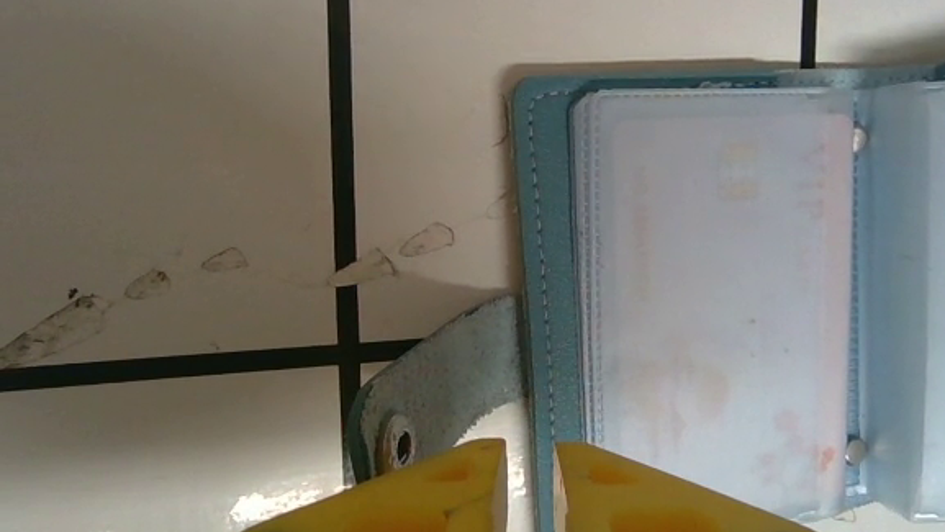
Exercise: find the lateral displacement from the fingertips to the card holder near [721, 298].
Close to 0.040 m to the right.
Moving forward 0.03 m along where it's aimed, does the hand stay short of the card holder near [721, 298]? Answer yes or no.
yes
